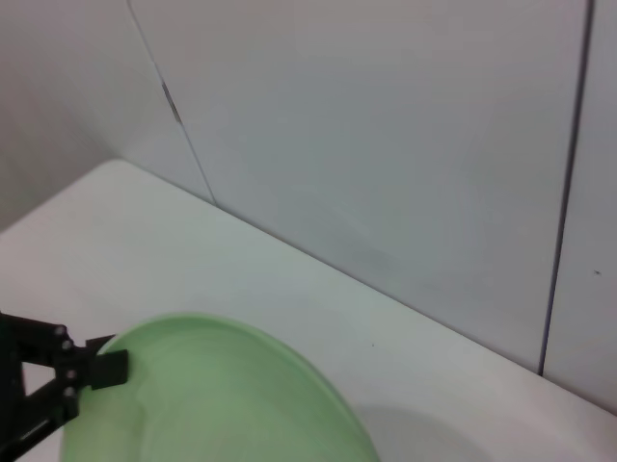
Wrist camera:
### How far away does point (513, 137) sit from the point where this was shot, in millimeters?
327

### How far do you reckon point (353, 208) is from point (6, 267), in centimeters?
43.7

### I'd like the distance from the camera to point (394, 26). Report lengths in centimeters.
33.2

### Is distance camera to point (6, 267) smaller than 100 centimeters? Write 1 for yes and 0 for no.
1

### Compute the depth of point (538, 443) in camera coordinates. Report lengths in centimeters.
42.8

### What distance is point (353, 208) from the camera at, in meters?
0.489

